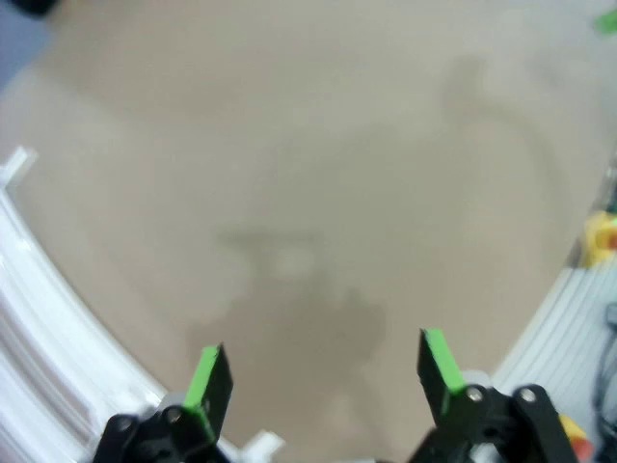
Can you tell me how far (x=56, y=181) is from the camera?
256mm

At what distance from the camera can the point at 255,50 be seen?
28.2 cm

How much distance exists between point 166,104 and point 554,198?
0.400 m

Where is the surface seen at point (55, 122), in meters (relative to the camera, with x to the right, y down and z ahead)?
(-0.254, -0.124, 0.258)

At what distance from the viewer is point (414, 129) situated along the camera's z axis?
0.295 meters

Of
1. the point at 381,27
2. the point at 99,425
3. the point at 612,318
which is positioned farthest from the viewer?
the point at 612,318

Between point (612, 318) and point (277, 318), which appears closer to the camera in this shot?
point (277, 318)

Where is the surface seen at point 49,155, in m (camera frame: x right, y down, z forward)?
(-0.253, -0.089, 0.256)

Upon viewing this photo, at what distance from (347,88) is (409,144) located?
75 millimetres

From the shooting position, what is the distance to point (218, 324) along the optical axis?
0.270 metres

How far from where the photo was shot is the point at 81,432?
24.3 centimetres

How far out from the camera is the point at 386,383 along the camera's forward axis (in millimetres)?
286

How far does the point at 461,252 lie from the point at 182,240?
0.793 feet

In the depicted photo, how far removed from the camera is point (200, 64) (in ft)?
0.905

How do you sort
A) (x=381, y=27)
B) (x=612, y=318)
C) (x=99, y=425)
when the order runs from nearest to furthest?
(x=99, y=425) → (x=381, y=27) → (x=612, y=318)

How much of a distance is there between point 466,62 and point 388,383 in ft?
1.073

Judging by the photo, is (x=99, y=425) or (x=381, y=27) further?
(x=381, y=27)

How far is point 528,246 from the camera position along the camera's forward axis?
30.7cm

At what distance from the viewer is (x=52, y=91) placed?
258 mm

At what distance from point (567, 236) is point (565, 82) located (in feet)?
0.656

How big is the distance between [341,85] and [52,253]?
0.993 ft

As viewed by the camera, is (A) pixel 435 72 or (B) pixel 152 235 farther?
(A) pixel 435 72

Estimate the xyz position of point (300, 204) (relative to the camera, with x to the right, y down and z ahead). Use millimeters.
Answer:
(-12, -37, 281)
